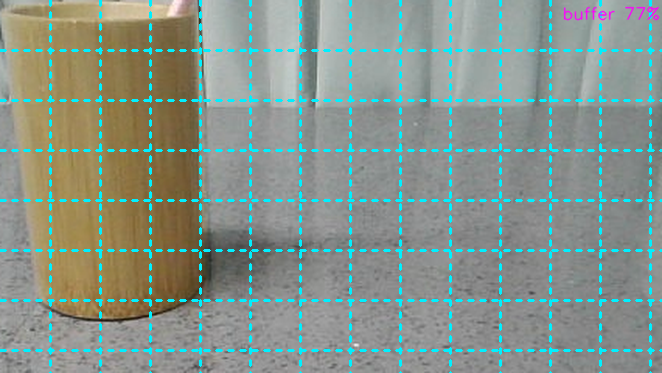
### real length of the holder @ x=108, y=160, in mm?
~149 mm

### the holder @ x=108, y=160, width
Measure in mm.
~76 mm

